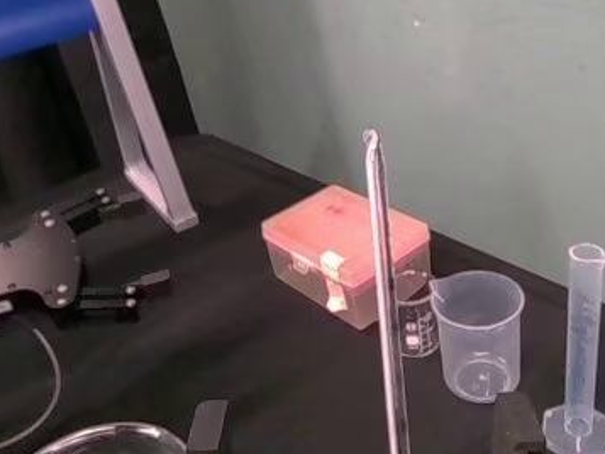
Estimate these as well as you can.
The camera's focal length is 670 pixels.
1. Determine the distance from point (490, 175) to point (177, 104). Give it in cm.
About 49.3 cm.
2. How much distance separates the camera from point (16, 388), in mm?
About 529 mm.
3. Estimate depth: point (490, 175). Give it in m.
About 0.899 m.
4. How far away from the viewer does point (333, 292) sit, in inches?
About 20.2 in.
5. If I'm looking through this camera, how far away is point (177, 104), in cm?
About 104.9 cm.
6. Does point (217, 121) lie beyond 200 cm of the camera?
No.
